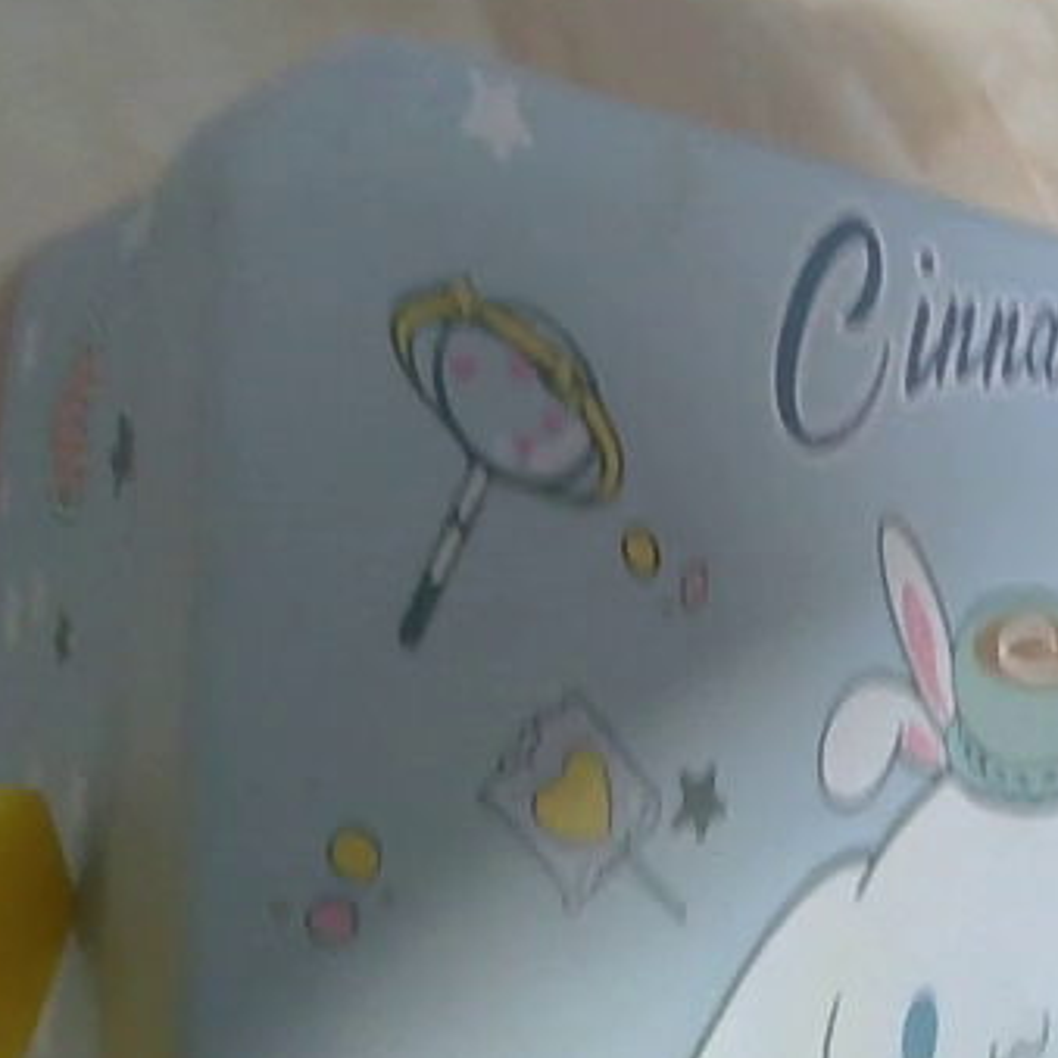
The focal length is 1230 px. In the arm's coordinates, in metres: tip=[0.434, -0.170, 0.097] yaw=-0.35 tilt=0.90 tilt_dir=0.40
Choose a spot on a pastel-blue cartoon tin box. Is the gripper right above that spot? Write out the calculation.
Pastel-blue cartoon tin box: at (656, 628)
Going straight down, the gripper lands at: (637, 849)
Gap right in the image ≈ 0.001 m
Gap up in the image ≈ 0.017 m
Image right, in the arm's axes = (cos(yaw), sin(yaw)) = (cos(-0.35), sin(-0.35)) = (0.939, -0.343)
Image up, in the arm's axes = (-sin(yaw), cos(yaw)) = (0.343, 0.939)
Move = gap right * image right + gap up * image up = 0.001 * (0.939, -0.343) + 0.017 * (0.343, 0.939) = (0.007, 0.016) m
Target = tip + move = (0.434, -0.170) + (0.007, 0.016) = (0.441, -0.154) m
Distance to move = sqrt(0.007^2 + 0.016^2) = 0.017 m
Lined up (within 0.02 m)? 0.017 < 0.02, so yes
